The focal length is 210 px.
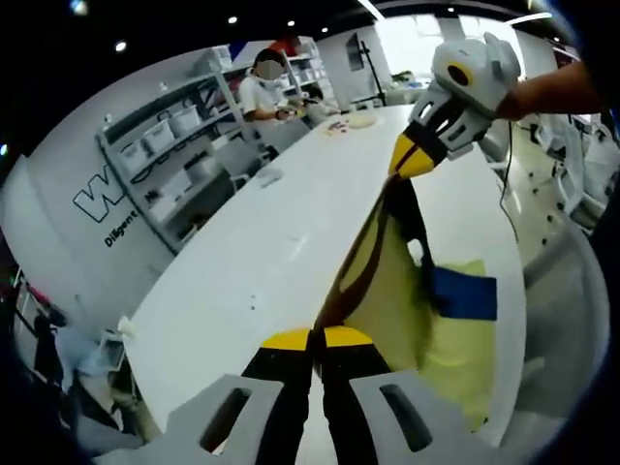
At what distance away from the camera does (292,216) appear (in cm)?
68.8

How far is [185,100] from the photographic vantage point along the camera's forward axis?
1.980m

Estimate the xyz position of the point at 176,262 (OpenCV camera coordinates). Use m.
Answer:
(-0.606, 0.132, 0.757)

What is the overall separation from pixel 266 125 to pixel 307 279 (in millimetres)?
1363

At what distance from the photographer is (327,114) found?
2004 mm

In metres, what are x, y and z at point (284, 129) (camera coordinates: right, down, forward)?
(-0.234, -0.810, 1.469)

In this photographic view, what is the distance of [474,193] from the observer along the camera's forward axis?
1.521 feet

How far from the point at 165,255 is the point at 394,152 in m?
2.680

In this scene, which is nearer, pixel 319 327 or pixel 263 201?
pixel 319 327

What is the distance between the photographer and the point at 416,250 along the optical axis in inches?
16.37

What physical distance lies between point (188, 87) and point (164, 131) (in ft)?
2.488

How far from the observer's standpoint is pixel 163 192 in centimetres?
169.9

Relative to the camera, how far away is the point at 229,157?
6.719 ft

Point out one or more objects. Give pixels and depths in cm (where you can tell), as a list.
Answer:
- seated person (263, 92): 126.7 cm
- white table (252, 251): 62.1 cm
- garment (387, 282)

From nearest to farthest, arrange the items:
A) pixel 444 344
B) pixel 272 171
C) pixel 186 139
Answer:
pixel 444 344
pixel 272 171
pixel 186 139

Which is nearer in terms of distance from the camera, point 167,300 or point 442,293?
point 442,293

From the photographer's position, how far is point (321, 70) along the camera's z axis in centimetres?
359.2

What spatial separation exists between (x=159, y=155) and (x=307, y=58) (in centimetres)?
358.4
